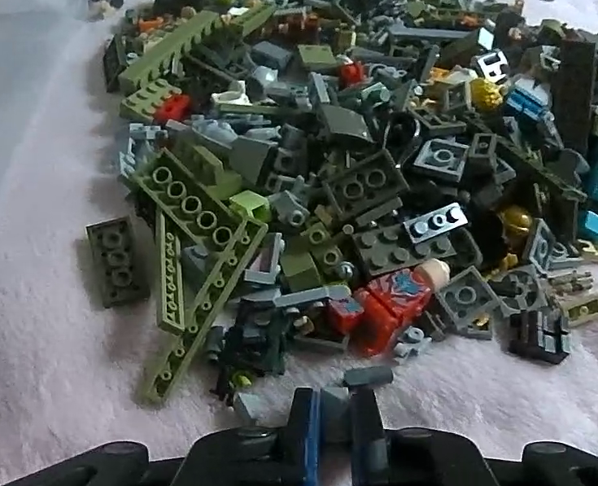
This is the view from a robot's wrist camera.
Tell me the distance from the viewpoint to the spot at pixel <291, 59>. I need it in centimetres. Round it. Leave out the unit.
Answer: 29
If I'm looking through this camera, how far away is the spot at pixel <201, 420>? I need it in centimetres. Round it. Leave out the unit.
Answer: 17
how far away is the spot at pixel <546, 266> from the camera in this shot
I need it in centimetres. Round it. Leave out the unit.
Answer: 21
